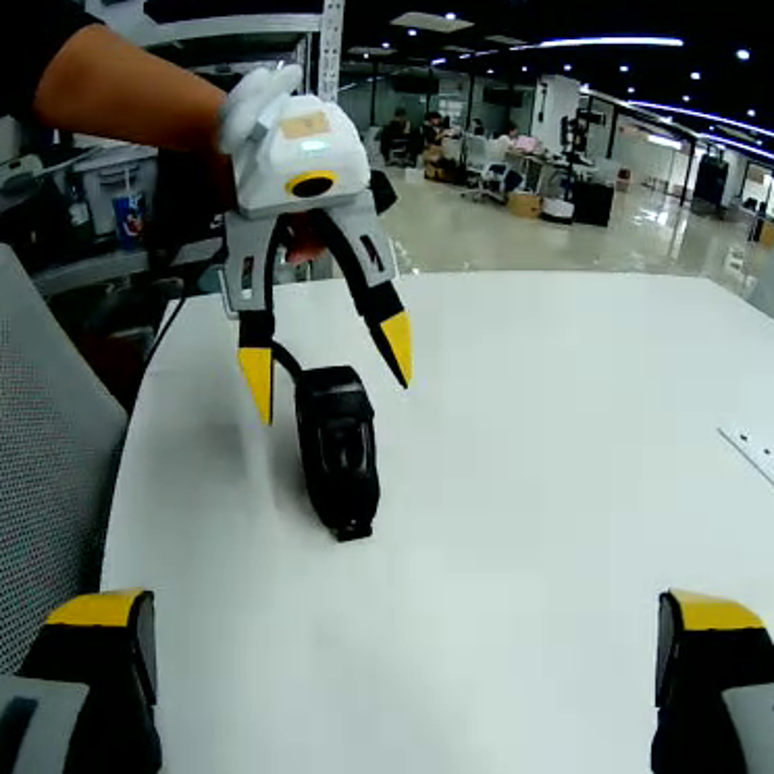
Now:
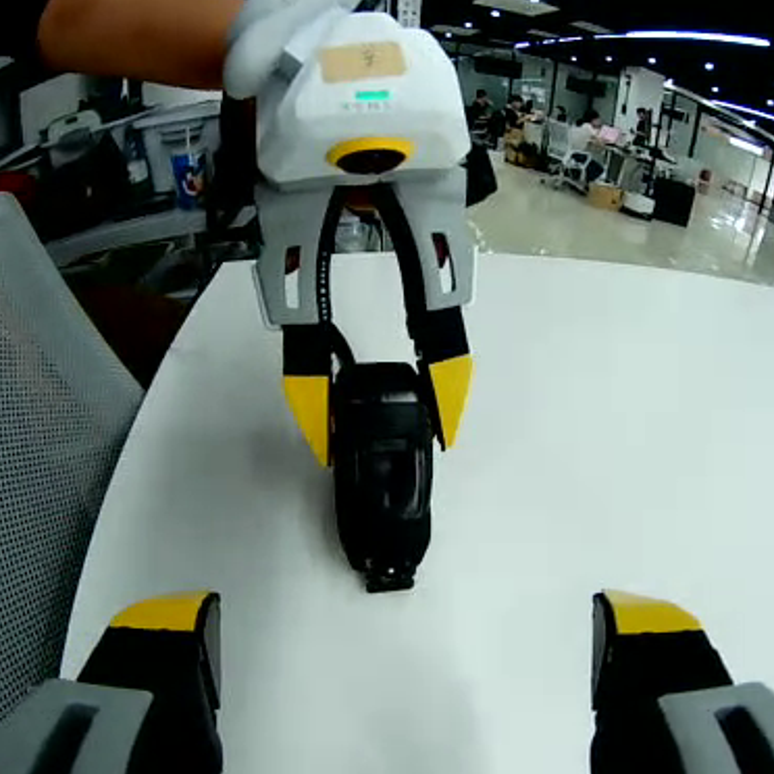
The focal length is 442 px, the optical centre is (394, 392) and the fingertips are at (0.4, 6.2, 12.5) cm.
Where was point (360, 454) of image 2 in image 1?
[321, 432]
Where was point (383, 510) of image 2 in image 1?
[342, 468]
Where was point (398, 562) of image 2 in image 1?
[357, 514]
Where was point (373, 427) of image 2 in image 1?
[326, 410]
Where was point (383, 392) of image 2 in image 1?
[331, 385]
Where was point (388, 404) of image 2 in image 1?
[335, 394]
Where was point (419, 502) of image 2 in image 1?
[367, 463]
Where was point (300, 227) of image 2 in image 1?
[255, 243]
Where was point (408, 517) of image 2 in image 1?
[361, 475]
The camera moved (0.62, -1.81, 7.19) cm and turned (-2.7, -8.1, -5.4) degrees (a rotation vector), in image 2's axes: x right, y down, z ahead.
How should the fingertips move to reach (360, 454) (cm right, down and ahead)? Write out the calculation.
In image 1: (321, 432)
Lens distortion: small
With the camera's turn undone = (321, 432) rotated by (2.7, 8.1, 5.4) degrees = (382, 407)
Disparity in y = 407 − 454 = -47 px
Pixels from centre = 407 − 392 = 15 px
Depth = (focal length × move down − pixels from centre × move ahead) / disparity = (442 × (-1.81) − 15 × 7.19) / (-47) = (-800.02 − 107.85) / (-47) = -907.87 / (-47) = 19.3 cm
Right of the camera = (x − centre x) × depth / focal length = (360 − 394) × 19.3 / 442 = -1.5 cm
Down from the camera = (y − centre y) × depth / focal length = (454 − 392) × 19.3 / 442 = 2.7 cm
From the fingertips = (right, down, depth) − fingertips = (-1.5, 2.7, 19.3) − (0.4, 6.2, 12.5) = (-1.9, -3.5, 6.8) cm
Between the fingers? no
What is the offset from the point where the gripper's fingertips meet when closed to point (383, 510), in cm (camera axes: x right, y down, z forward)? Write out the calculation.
In image 1: (342, 468)
Lens distortion: small
With the camera's turn undone = (342, 468) rotated by (2.7, 8.1, 5.4) degrees = (399, 444)
Disparity in y = 444 − 510 = -66 px
Pixels from centre = 444 − 392 = 52 px
Depth = (focal length × move down − pixels from centre × move ahead) / disparity = (442 × (-1.81) − 52 × 7.19) / (-66) = (-800.02 − 373.88) / (-66) = -1173.9 / (-66) = 17.8 cm
Right of the camera = (x − centre x) × depth / focal length = (383 − 394) × 17.8 / 442 = -0.4 cm
Down from the camera = (y − centre y) × depth / focal length = (510 − 392) × 17.8 / 442 = 4.8 cm
From the fingertips = (right, down, depth) − fingertips = (-0.4, 4.8, 17.8) − (0.4, 6.2, 12.5) = (-0.8, -1.4, 5.3) cm
Between the fingers? no
